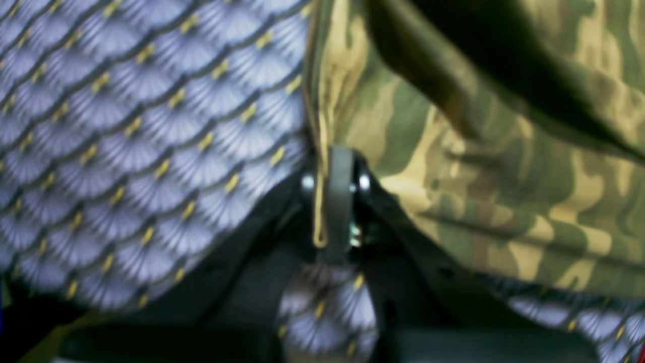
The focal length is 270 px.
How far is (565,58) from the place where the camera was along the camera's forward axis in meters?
0.128

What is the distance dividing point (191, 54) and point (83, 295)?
0.149 m

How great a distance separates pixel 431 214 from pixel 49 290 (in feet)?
0.713

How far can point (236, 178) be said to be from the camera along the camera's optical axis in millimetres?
148

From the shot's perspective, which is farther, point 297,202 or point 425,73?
point 425,73

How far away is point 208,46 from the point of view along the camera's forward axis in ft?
0.472

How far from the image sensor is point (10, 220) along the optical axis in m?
0.153

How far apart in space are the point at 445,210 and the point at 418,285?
0.264ft

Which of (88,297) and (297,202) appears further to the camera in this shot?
(88,297)

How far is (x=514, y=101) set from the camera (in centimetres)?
13.5

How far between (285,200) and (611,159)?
16.4cm

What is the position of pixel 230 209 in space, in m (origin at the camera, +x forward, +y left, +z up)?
(0.150, 0.054, -0.014)

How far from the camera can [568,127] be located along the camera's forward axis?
0.134 metres

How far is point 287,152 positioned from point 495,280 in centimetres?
12.8

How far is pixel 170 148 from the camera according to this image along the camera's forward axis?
14.8 centimetres

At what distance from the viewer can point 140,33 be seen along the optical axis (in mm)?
144

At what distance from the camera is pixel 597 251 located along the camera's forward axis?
134 millimetres

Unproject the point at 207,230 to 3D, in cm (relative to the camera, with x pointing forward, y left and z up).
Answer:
(15.1, 6.6, -2.5)

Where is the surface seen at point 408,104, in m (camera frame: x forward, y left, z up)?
(0.136, -0.040, 0.040)

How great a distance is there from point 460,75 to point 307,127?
0.259 feet

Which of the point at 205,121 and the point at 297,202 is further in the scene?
the point at 205,121
